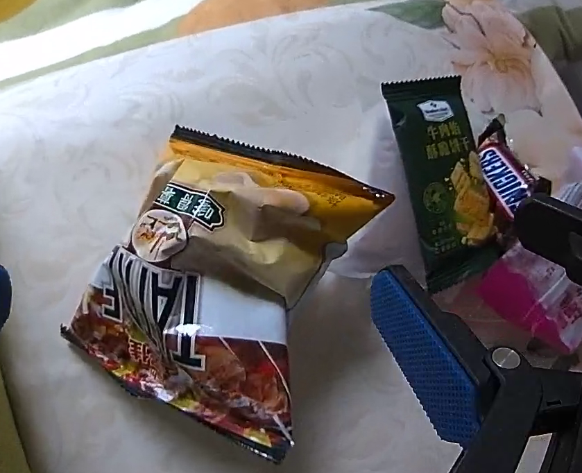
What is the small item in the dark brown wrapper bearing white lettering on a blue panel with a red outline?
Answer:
A Snickers bar
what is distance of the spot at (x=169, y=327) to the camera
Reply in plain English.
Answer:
The spot at (x=169, y=327) sits 13.7cm from the camera.
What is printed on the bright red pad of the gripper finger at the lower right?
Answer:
The pad of that gripper finger is blue rather than red, and no printing is visible on it.
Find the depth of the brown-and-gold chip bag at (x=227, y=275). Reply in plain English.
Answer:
Seen from the camera, the brown-and-gold chip bag at (x=227, y=275) lies at a depth of 14.8cm.
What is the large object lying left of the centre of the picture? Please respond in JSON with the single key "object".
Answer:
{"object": "snack bag"}
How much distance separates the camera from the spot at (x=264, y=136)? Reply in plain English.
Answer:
Relative to the camera, the spot at (x=264, y=136) sits at a depth of 22.3cm.
